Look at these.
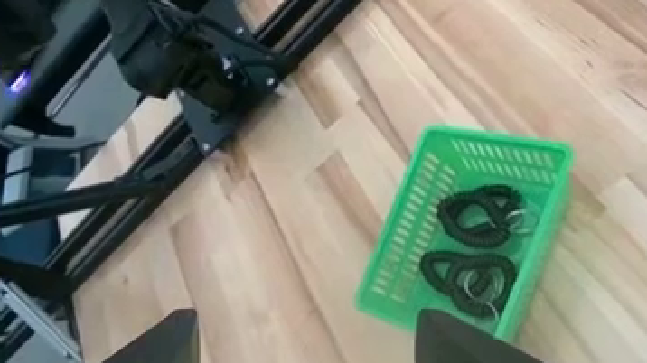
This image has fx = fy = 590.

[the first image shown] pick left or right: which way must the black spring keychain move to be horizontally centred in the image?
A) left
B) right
A)
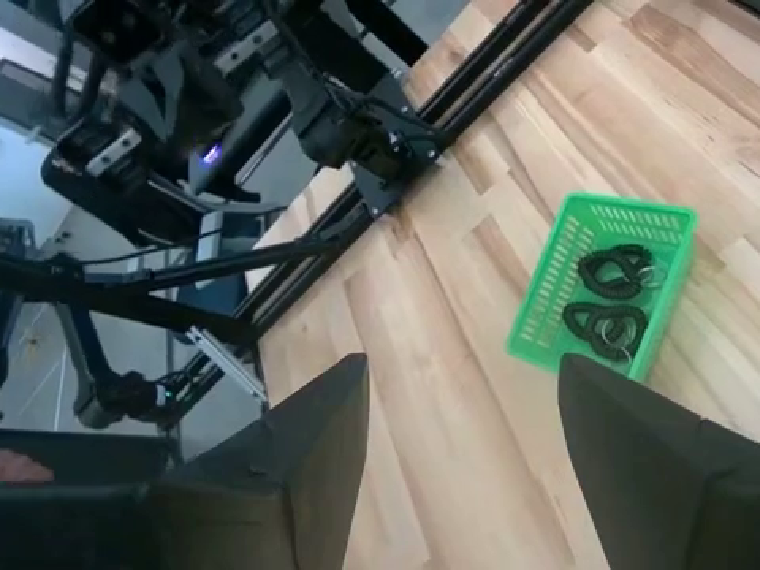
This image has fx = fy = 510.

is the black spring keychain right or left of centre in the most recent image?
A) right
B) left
A)
